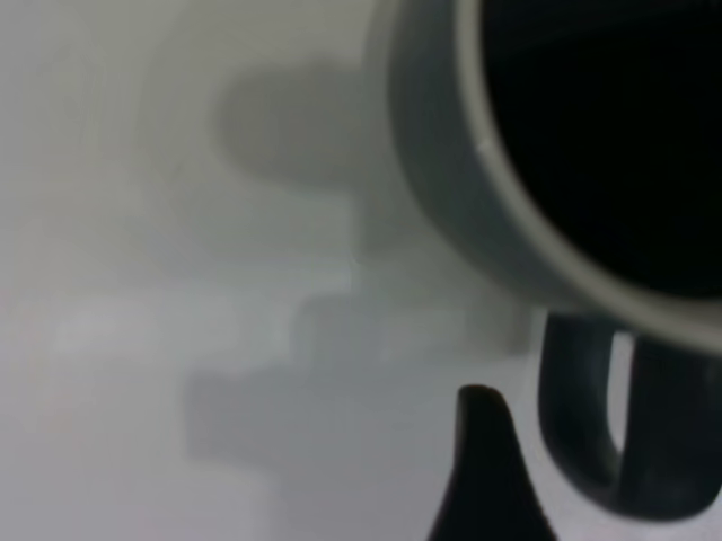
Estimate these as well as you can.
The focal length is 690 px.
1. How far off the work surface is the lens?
183 millimeters
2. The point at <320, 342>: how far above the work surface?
0 millimeters
